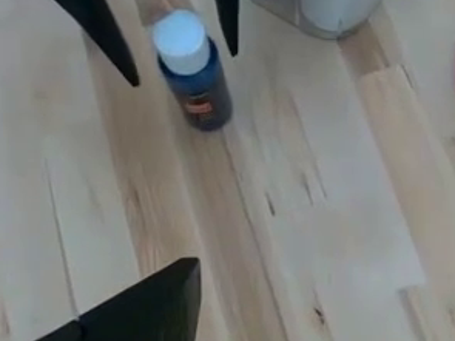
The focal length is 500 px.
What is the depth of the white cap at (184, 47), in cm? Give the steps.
Physical size ≈ 3.1 cm
Endpoints: (168, 15), (196, 72)
Size in pixels = sqrt((196 - 168)^2 + (72 - 15)^2) = 64 px
Distance = focal length * physical size / size in pixels = 500 * 3.1 / 64 = 24.2 cm
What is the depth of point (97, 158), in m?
0.341
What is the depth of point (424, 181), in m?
0.339
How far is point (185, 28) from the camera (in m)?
0.254
